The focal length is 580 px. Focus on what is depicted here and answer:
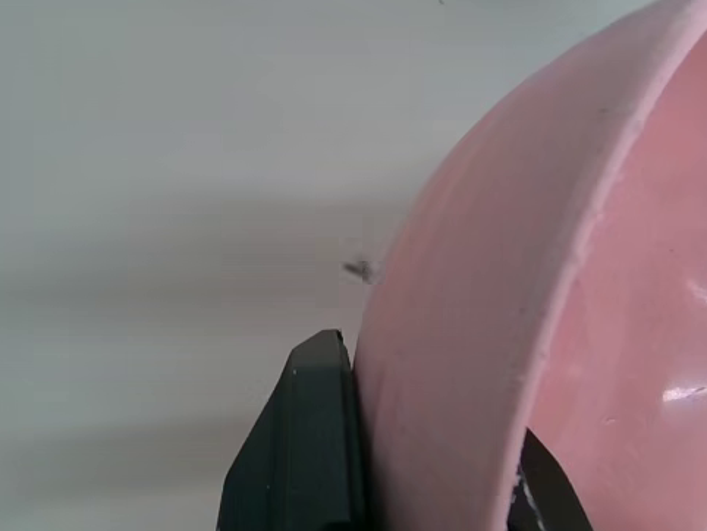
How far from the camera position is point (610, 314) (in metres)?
0.15

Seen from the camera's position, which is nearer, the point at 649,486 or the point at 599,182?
the point at 599,182

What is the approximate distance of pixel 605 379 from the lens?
0.15m

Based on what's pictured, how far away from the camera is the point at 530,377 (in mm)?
53

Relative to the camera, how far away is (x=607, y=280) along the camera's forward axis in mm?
147

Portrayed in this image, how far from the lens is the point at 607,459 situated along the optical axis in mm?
153

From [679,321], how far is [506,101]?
0.344ft

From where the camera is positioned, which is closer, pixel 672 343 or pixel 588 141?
pixel 588 141

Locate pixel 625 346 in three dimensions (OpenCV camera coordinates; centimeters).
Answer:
(7.0, 2.1, 15.3)

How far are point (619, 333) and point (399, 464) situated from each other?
109 mm

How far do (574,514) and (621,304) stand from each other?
0.324ft

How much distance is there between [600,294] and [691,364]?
0.04 m

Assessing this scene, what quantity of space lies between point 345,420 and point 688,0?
57 mm

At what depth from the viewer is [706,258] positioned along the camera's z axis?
14.9cm

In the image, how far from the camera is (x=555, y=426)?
0.14 m

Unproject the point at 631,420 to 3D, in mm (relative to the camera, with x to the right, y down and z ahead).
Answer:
(73, 41, 155)

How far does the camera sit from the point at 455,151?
8.2cm

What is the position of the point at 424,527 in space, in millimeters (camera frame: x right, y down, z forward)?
(7, 28, 60)

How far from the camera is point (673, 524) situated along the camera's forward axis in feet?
0.52
